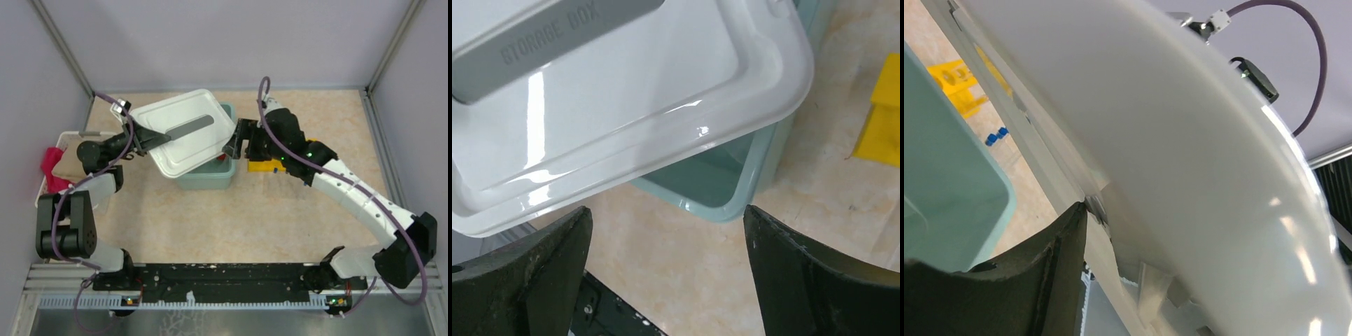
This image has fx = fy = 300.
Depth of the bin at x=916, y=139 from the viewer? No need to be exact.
about 29 centimeters
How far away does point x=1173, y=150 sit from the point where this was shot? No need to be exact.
about 8 centimeters
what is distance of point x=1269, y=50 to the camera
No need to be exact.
about 77 centimeters
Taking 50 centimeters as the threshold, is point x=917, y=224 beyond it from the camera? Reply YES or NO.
NO
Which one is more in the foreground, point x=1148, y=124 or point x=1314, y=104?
point x=1148, y=124
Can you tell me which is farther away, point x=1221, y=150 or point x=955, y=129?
point x=955, y=129
